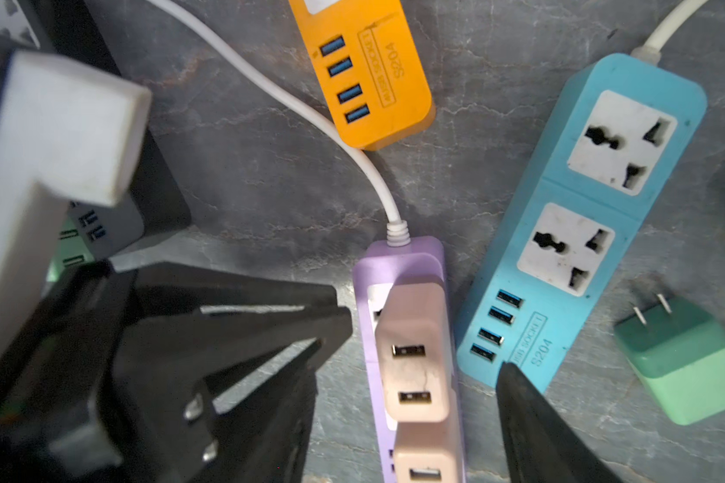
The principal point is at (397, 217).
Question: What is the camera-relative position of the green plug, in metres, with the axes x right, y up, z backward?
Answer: (0.137, -0.068, -0.141)

